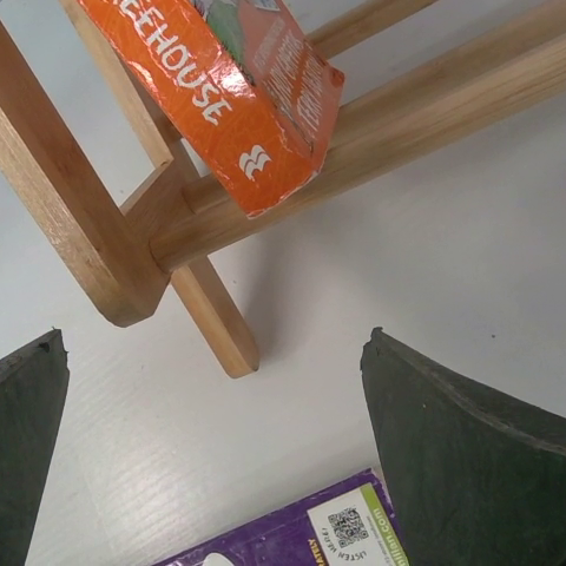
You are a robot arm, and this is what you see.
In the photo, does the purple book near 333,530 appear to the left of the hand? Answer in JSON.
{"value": false}
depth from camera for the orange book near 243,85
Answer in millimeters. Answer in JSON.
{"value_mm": 126}
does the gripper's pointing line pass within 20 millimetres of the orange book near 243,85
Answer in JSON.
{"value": false}
